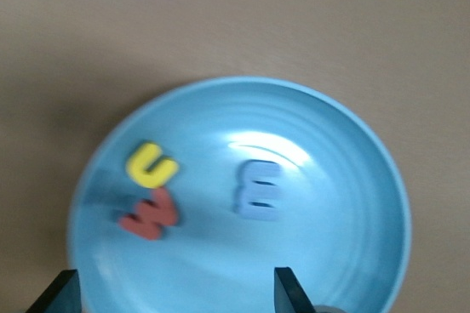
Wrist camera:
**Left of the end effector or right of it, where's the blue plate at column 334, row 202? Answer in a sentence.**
For alignment with the blue plate at column 334, row 202, the direction of travel is right.

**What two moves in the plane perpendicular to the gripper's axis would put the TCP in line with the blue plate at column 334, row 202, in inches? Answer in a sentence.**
To center the blue plate at column 334, row 202 on the tool axis, the gripper moves 3.8 inches right and 0.9 inches up.

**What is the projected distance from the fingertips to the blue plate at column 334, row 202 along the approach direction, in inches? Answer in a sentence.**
The blue plate at column 334, row 202 lies ahead of the gripper tips, along the gripper axis, by 1.8 inches.

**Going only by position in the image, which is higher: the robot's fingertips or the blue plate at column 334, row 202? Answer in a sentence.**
The blue plate at column 334, row 202 is higher in the image.

